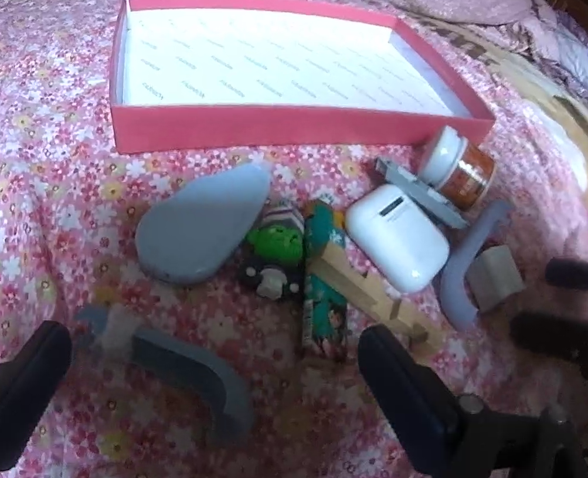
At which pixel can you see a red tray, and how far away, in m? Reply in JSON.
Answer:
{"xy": [285, 125], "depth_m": 0.194}

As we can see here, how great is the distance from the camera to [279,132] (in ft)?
0.648

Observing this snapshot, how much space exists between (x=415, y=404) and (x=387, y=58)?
13.12 inches

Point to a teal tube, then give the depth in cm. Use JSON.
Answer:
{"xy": [323, 287], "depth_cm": 15.0}

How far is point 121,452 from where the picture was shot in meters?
0.105

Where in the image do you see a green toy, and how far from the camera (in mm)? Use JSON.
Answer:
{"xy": [276, 240], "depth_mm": 154}

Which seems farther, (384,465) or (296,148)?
(296,148)

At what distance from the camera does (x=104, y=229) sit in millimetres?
151

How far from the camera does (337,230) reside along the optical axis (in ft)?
0.568

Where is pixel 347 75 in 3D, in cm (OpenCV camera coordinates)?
(5.0, -13.4, 27.8)

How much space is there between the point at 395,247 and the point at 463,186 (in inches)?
2.99

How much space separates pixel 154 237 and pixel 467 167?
0.181m

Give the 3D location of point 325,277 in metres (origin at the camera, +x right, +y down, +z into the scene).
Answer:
(0.013, 0.016, 0.148)

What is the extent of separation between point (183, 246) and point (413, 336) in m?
0.113

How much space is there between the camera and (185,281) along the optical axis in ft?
0.468

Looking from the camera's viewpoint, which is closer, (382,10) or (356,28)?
(356,28)

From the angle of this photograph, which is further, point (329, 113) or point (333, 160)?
point (333, 160)

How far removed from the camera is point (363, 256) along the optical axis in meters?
0.184

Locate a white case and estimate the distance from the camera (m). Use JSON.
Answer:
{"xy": [394, 237], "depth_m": 0.170}

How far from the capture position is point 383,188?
0.613 ft

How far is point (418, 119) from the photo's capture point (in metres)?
0.219
